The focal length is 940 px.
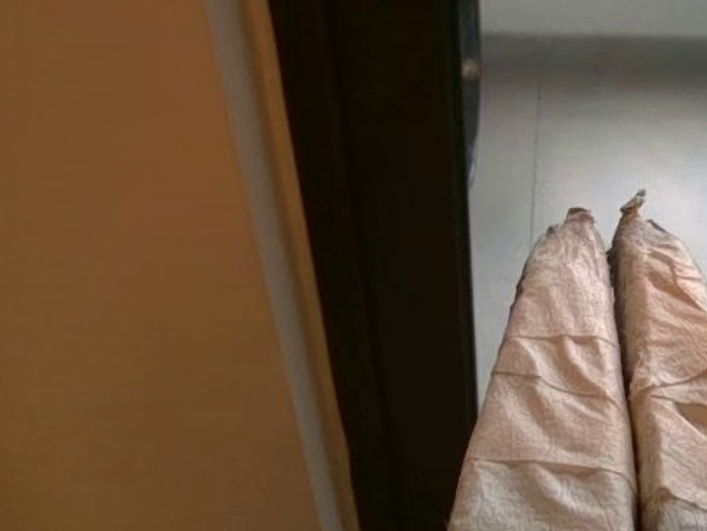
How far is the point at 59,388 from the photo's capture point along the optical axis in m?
0.641

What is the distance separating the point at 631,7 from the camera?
6.770 ft

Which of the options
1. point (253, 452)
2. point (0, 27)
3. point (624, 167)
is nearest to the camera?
point (0, 27)

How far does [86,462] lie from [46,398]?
0.066 m

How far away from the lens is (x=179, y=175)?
523 mm

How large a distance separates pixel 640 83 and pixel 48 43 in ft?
5.767

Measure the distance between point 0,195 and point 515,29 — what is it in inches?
69.48

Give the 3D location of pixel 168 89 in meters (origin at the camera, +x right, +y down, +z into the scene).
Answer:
(-0.089, -0.087, 0.491)

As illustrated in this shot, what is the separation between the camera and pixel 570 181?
5.867 ft

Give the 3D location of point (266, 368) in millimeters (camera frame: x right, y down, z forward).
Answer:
(-53, 66, 608)

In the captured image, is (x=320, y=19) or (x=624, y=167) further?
(x=624, y=167)

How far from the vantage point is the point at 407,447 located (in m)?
0.794

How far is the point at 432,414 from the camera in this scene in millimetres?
763

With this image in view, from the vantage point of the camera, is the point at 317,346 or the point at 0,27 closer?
the point at 0,27

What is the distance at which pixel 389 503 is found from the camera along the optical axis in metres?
0.838

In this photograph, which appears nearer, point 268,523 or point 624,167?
point 268,523

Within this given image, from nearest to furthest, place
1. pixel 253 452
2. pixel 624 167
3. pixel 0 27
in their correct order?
pixel 0 27 < pixel 253 452 < pixel 624 167

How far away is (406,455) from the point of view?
2.626ft

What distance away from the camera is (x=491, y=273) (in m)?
1.607

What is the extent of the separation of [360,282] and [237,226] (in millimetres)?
151

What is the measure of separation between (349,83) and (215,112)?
110mm

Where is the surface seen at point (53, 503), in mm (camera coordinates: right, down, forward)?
(-215, 175, 723)

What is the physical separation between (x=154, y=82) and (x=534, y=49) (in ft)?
5.909
